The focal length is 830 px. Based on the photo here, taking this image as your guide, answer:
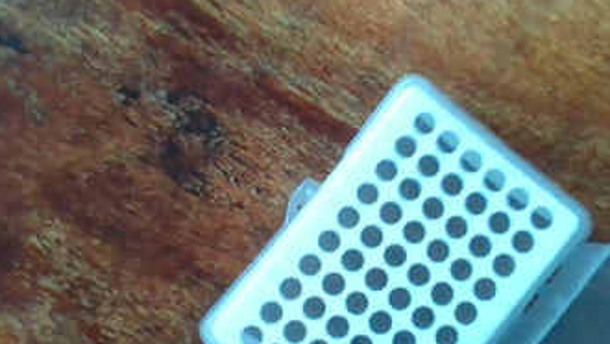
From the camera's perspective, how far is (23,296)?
0.355 meters

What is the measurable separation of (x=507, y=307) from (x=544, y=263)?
0.020 meters

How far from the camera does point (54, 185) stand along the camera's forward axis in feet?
1.178

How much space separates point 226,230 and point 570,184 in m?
0.144

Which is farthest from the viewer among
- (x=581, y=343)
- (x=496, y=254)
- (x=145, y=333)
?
(x=145, y=333)

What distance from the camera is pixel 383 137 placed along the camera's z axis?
0.955ft

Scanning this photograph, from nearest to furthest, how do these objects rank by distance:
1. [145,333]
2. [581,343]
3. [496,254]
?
[496,254]
[581,343]
[145,333]

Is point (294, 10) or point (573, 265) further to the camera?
point (294, 10)

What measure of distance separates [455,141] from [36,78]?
0.183 m

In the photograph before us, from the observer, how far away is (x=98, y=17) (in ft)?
1.196

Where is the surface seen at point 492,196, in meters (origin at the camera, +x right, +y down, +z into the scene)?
(0.065, 0.009, 0.285)

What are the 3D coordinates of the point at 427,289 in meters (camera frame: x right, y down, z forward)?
(0.042, 0.040, 0.284)

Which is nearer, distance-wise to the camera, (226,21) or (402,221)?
(402,221)

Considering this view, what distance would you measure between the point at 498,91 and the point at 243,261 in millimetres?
128

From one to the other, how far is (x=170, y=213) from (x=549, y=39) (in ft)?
0.572

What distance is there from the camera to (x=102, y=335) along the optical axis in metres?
0.351

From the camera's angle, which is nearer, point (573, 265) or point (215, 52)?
point (573, 265)

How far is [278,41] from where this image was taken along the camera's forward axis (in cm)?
35.6

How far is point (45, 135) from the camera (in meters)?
0.362

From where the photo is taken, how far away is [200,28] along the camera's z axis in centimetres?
36.0

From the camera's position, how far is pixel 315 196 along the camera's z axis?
0.293 meters

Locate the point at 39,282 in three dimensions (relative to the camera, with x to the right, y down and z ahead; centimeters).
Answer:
(-10.9, 4.6, 35.5)

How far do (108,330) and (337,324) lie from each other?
0.113 meters
